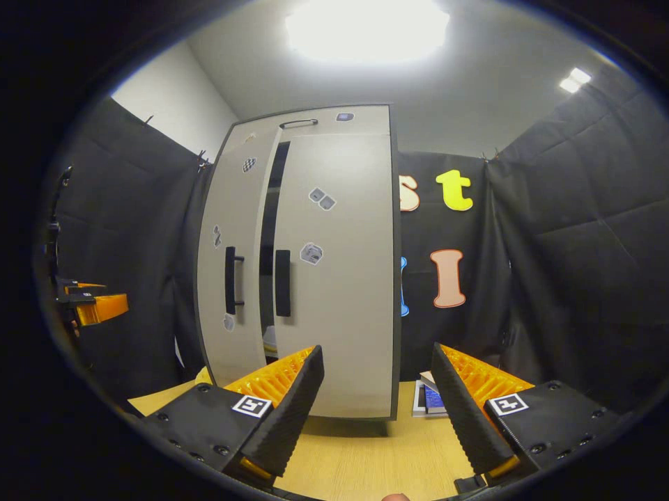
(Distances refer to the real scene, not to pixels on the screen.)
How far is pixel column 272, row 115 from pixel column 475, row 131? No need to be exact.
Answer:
Around 1.13 m.
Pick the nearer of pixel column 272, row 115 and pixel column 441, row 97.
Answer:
Pixel column 272, row 115.
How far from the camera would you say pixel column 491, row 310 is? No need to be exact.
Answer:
It's 0.82 m away.
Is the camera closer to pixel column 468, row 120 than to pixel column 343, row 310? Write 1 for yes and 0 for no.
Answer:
0
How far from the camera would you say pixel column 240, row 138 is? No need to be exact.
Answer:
It's 0.57 m away.
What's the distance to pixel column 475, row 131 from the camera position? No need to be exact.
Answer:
Looks like 0.94 m.
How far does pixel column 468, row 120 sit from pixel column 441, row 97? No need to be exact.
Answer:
About 0.23 m apart.
